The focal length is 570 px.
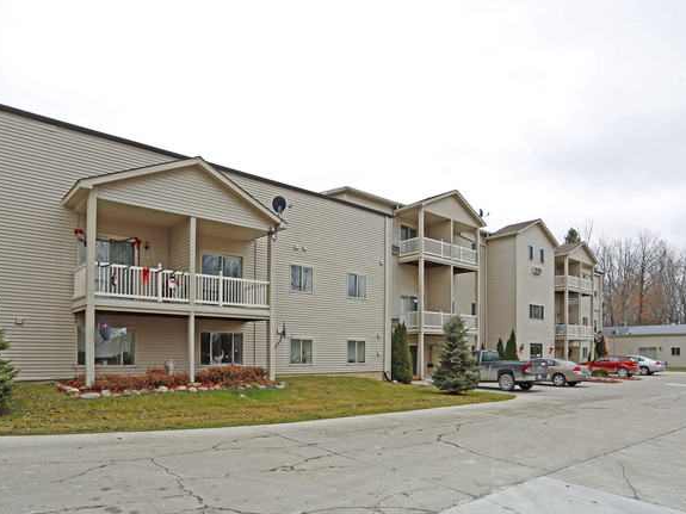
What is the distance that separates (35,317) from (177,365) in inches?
188

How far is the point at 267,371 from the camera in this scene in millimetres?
19982

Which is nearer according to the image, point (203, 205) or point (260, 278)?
point (203, 205)

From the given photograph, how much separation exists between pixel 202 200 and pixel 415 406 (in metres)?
9.31

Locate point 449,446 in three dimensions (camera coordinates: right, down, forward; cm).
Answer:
(193, 346, 1045)

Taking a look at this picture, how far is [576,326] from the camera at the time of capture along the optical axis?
46.4 meters

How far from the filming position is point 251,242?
2209cm

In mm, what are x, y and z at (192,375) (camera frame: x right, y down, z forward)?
(-4533, 3561, 17276)

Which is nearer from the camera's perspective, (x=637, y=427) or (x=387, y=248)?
(x=637, y=427)

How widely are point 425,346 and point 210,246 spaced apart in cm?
1660

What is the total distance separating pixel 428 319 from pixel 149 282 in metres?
17.9

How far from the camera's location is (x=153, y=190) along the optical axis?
17353mm

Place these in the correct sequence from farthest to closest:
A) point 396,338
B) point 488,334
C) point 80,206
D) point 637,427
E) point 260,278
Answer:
point 488,334 → point 396,338 → point 260,278 → point 80,206 → point 637,427

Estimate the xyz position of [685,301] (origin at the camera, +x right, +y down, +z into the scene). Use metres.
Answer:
(45.88, 5.92, 76.86)

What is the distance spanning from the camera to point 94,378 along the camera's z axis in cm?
1586

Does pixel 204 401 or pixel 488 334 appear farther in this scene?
pixel 488 334

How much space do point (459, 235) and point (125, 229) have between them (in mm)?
22613

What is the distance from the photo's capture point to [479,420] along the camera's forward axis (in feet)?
46.4

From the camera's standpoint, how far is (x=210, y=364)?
67.2 ft

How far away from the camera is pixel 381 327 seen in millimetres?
27033

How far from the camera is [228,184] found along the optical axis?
19.0m

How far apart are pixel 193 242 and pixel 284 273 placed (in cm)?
582

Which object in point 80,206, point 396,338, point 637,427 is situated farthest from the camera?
point 396,338
